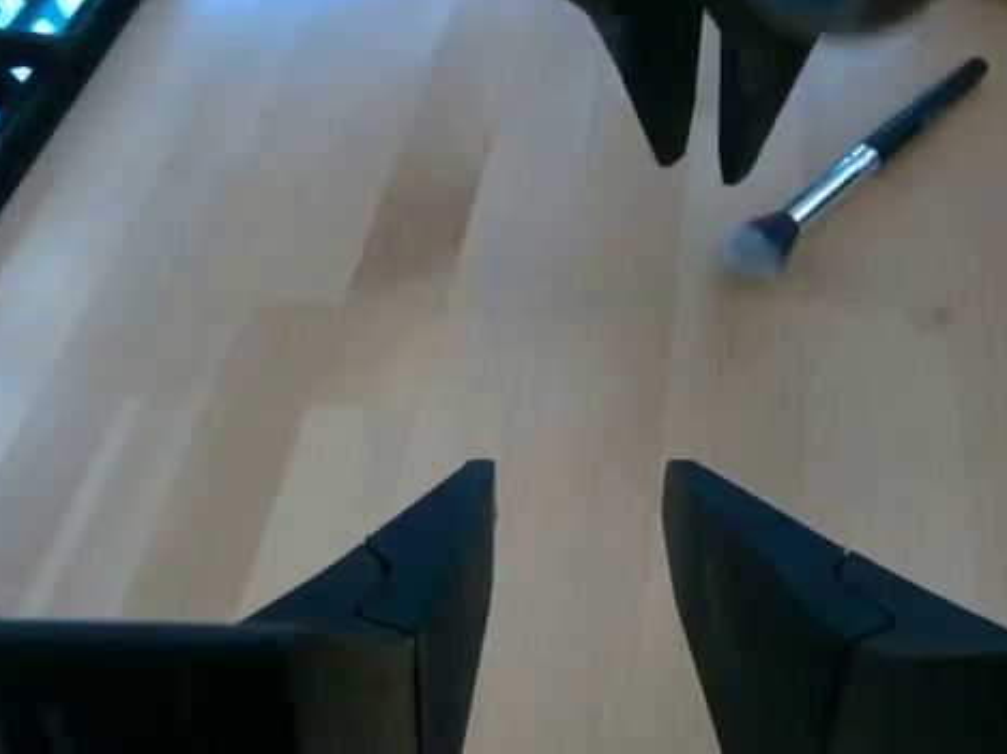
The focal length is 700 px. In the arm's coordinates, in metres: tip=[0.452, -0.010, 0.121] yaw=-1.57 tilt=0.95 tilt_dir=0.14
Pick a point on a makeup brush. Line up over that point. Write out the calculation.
Makeup brush: at (761, 245)
Spot straight below the gripper: (621, 657)
Offset right in the image ≈ 0.066 m
Offset up in the image ≈ 0.140 m
Image right, in the arm's axes = (cos(yaw), sin(yaw)) = (cos(-1.57), sin(-1.57)) = (0.001, -1.000)
Image up, in the arm's axes = (-sin(yaw), cos(yaw)) = (1.000, 0.001)
Move = offset right · image right + offset up · image up = 0.066 · (0.001, -1.000) + 0.140 · (1.000, 0.001) = (0.140, -0.066) m
New position = tip + move = (0.452, -0.010) + (0.140, -0.066) = (0.592, -0.076) m
Distance to move = √(0.140² + (-0.066)²) = 0.155 m
Lined up before moving (within 0.02 m)? 0.155 ≥ 0.02, so no
